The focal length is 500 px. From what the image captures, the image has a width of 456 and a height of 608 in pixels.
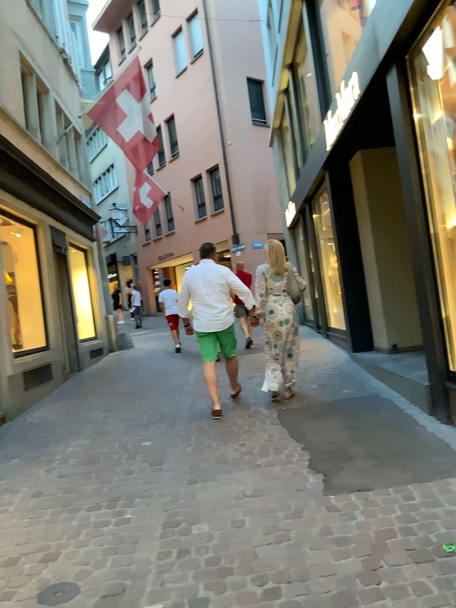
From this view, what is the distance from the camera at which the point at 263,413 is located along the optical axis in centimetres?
490

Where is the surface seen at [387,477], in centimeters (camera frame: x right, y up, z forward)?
(97, -109, 307)

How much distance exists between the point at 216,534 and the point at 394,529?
3.00ft

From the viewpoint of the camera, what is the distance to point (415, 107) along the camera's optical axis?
391cm

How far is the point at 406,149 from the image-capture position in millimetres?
3953

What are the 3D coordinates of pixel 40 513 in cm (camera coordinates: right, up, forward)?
(-119, -138, 322)

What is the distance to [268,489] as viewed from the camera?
3.16m

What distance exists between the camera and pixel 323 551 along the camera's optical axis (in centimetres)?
239

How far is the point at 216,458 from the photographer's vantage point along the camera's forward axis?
3863 millimetres

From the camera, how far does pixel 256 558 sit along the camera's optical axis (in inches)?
95.4

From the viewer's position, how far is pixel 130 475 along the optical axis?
12.3ft

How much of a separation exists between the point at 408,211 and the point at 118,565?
3105 mm

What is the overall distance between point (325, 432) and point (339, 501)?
1.23 meters

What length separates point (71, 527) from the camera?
298cm

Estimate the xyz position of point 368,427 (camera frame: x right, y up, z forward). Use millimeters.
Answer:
(1125, -1037, 4023)
